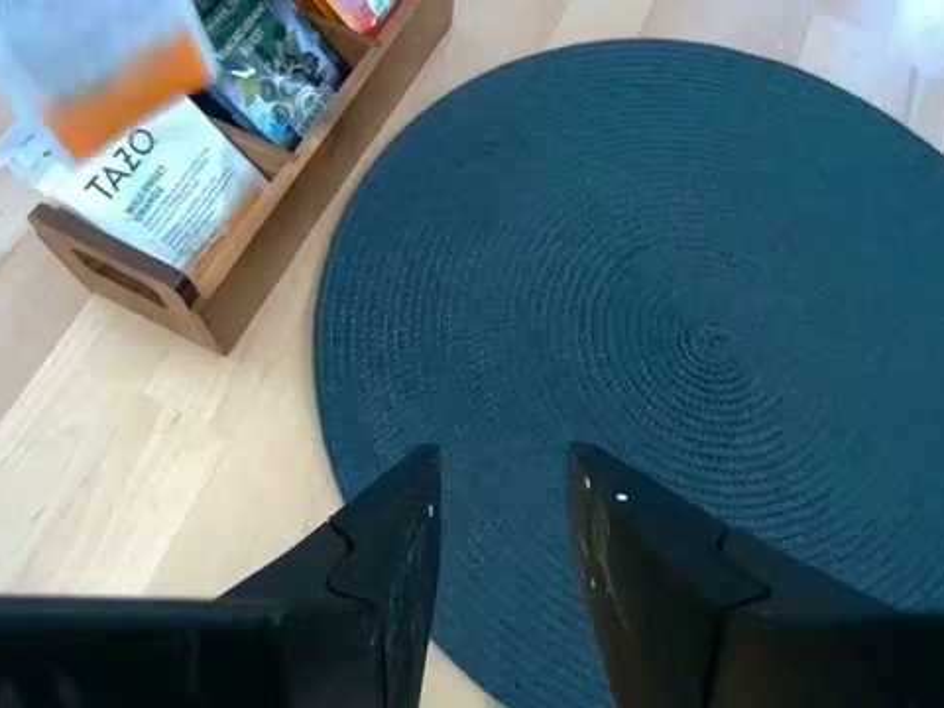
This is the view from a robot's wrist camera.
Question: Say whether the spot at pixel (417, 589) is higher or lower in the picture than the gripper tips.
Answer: Lower

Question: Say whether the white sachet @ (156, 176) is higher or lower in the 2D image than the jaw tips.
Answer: Higher

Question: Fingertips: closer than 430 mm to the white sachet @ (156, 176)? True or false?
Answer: True

